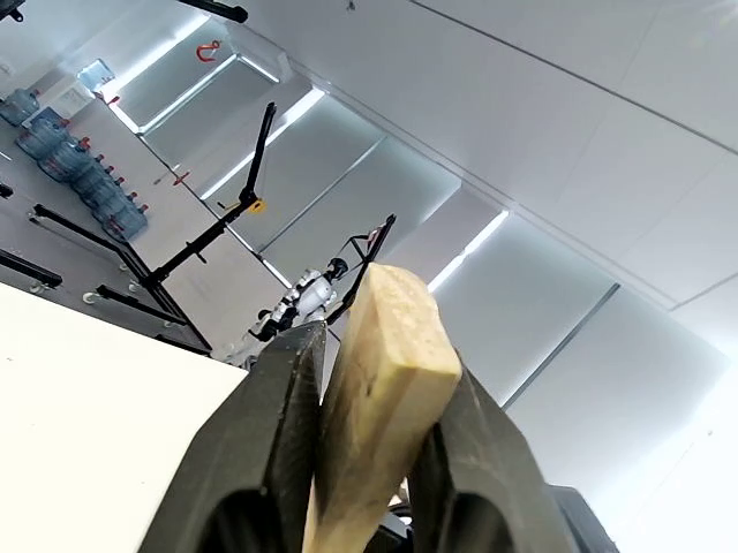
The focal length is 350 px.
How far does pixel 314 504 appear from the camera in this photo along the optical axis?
0.249 feet

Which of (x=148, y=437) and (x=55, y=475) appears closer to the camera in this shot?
(x=55, y=475)

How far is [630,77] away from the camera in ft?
5.233

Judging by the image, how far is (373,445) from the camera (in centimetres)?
6.2

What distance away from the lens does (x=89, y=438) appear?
31.5 centimetres

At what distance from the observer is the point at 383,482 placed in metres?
0.067

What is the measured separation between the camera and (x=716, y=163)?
5.150 ft

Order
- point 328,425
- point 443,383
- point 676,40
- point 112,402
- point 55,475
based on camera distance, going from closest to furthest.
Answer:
point 443,383, point 328,425, point 55,475, point 112,402, point 676,40

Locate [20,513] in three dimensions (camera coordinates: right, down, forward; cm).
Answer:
(-22.3, 13.5, 21.6)

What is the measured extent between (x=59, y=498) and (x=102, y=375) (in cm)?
18.1

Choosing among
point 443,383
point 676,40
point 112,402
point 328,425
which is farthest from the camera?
point 676,40

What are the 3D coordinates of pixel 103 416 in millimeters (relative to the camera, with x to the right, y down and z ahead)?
(-267, 116, 352)

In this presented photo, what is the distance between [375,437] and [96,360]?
0.479m

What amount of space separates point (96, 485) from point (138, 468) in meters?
0.055

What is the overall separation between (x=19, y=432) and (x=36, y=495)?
0.057m

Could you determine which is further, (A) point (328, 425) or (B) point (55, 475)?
(B) point (55, 475)

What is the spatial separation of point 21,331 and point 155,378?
0.552ft

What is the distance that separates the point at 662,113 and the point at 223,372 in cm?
211.8

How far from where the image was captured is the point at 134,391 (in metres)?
0.427

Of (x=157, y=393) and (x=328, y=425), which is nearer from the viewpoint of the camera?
(x=328, y=425)

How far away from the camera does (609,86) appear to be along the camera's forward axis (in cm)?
168.6

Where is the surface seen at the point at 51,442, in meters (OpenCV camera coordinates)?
(-0.256, 0.114, 0.278)

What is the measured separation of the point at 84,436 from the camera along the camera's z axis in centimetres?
31.2
